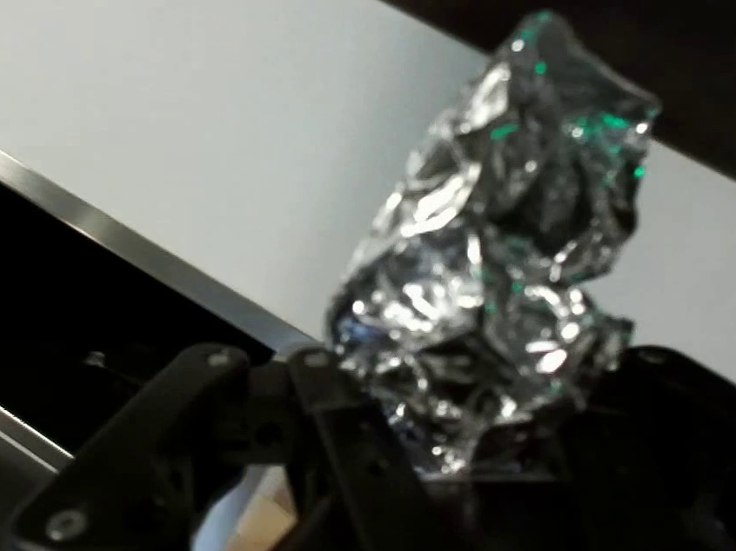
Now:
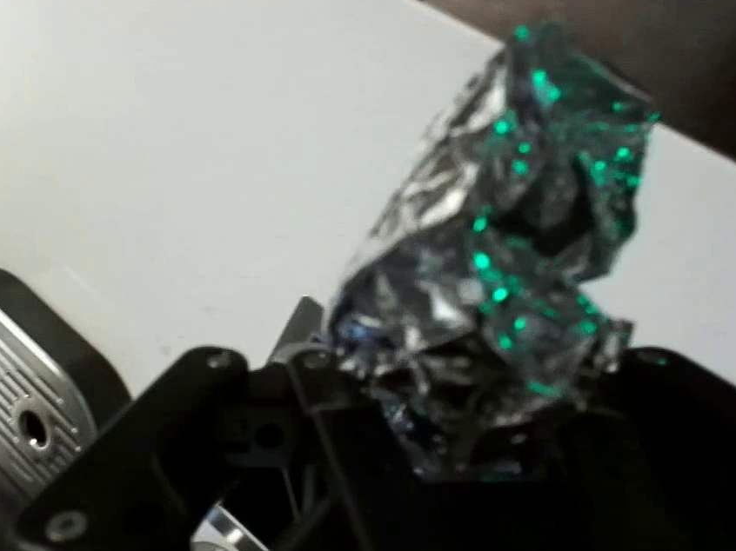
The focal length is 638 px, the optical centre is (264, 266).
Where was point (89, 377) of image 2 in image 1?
out of view
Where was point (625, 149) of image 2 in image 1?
moved
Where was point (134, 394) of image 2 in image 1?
out of view
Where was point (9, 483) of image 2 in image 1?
out of view
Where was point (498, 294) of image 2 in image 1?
moved
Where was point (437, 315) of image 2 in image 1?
moved
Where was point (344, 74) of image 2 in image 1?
out of view
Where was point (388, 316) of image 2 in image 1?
moved
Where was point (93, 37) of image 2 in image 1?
out of view
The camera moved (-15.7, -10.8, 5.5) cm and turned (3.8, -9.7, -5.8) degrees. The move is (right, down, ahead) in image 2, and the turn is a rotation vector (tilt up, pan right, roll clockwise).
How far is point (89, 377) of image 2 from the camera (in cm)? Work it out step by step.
Same point in image 1: out of view, so can't triangulate
Depth by eye ≈ 42.6 cm
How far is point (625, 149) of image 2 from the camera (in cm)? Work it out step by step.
Same point in image 1: it moved, so can't triangulate
Depth by eye ≈ 9.7 cm
